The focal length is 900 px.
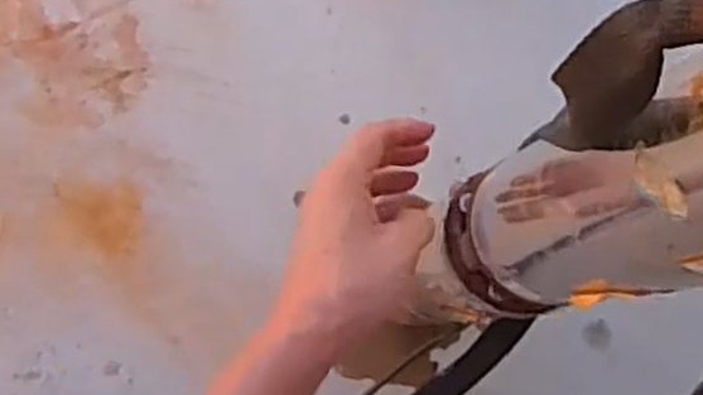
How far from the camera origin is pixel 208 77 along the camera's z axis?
34.61 inches

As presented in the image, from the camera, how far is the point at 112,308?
833 millimetres

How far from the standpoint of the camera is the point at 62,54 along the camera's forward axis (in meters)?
0.86

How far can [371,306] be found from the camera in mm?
459

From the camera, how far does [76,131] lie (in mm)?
848

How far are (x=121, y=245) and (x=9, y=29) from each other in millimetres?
245

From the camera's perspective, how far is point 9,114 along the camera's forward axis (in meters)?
0.84

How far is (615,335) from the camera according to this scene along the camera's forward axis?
893 mm

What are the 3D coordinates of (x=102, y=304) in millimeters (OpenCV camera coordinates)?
(-234, 100, 830)

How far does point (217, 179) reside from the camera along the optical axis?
0.87 meters

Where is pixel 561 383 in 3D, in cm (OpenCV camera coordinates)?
(18.8, 16.8, 87.4)

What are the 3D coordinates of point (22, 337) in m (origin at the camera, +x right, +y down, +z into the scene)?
(-0.303, 0.129, 0.808)

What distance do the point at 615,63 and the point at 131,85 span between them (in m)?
0.68

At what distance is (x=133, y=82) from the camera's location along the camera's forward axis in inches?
34.10
